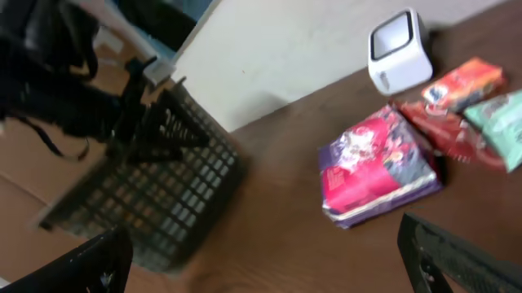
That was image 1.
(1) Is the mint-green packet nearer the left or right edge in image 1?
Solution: right
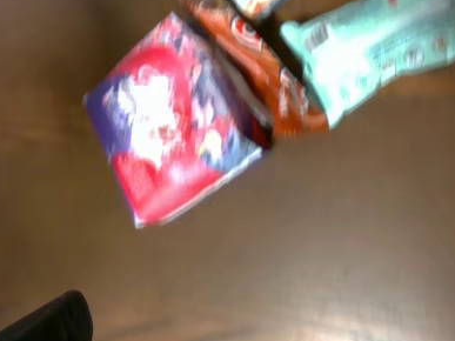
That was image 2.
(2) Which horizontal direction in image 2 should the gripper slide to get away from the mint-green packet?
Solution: left
